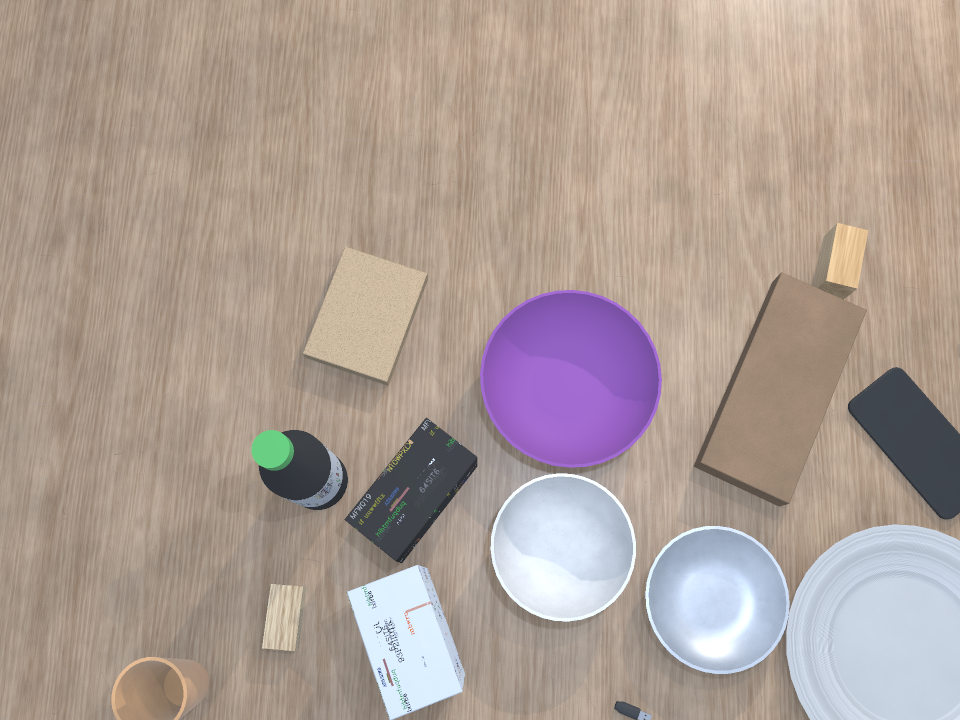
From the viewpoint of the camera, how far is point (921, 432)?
98.0 cm

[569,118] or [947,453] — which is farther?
[569,118]

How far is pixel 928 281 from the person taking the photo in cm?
102.6

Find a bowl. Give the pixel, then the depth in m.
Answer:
(717, 599), 0.946 m

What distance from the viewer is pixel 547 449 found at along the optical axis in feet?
3.160

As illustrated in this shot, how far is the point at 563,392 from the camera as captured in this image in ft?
3.258

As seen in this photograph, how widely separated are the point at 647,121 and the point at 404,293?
0.336 m

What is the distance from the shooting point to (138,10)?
1.098m

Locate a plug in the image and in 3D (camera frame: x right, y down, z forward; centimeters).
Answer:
[631,711], at (14.5, 33.5, 91.6)

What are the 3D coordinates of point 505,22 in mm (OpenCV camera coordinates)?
(29, -385, 1096)

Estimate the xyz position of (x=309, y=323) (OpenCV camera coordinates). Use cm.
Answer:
(-18.0, -3.9, 101.4)

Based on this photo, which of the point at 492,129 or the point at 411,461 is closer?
the point at 411,461

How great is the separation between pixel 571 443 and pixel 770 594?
242mm

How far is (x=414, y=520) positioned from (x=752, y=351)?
1.248 feet

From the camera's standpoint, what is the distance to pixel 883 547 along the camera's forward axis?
3.113 ft

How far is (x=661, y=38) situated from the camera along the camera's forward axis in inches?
42.97

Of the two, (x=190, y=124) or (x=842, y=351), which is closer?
(x=842, y=351)

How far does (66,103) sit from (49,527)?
46.8 cm

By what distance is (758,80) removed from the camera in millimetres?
1080
